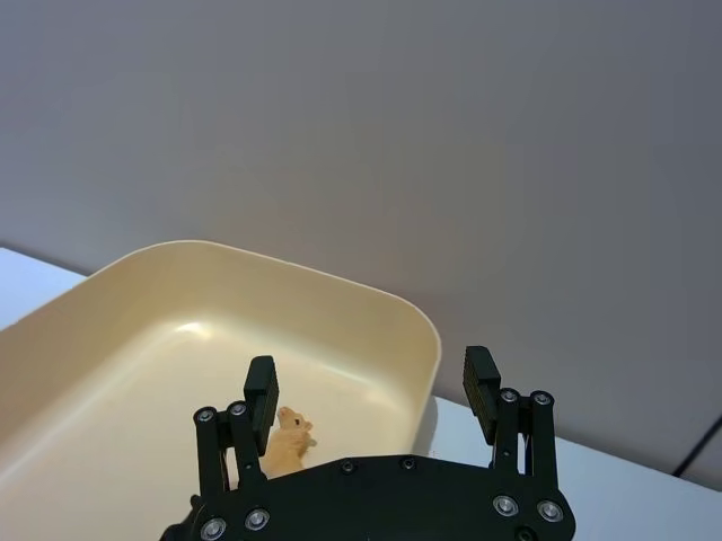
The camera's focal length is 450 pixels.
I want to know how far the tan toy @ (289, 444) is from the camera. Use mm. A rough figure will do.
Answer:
I'd estimate 265 mm.
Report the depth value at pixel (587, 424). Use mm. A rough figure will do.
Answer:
It's about 286 mm away.
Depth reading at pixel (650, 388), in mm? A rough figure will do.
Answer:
The depth is 250 mm.
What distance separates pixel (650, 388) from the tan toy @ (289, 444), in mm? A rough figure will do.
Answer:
Straight line: 211 mm.
